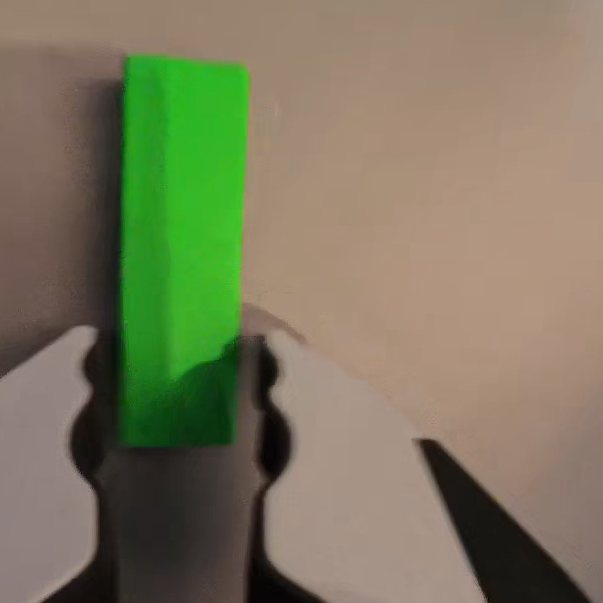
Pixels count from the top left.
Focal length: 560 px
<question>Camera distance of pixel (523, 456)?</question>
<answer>0.179 meters</answer>
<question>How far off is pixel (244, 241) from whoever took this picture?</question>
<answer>0.152 meters</answer>
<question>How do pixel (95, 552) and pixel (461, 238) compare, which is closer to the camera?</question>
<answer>Pixel (95, 552)</answer>
